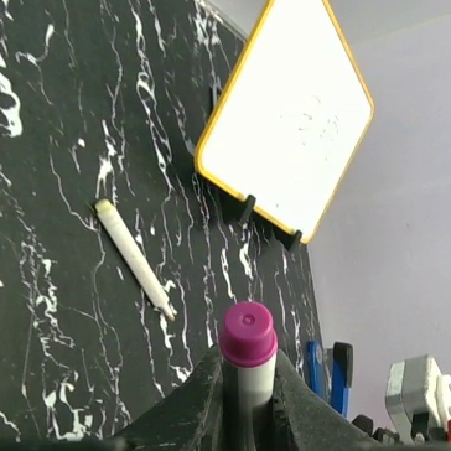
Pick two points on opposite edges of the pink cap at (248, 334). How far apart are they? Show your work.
True size: about 1.4 cm
Edges: (248, 302), (248, 367)
Size in pixels = 367 - 302 = 65 px
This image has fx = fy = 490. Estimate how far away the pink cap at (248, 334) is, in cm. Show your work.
Distance = focal length * true size / size in pixels = 490 * 1.4 / 65 = 10.6 cm
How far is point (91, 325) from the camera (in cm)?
32.3
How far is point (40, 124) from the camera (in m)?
0.306
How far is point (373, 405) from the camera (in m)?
0.799
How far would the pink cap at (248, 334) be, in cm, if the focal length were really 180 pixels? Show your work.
Distance = focal length * true size / size in pixels = 180 * 1.4 / 65 = 3.9 cm
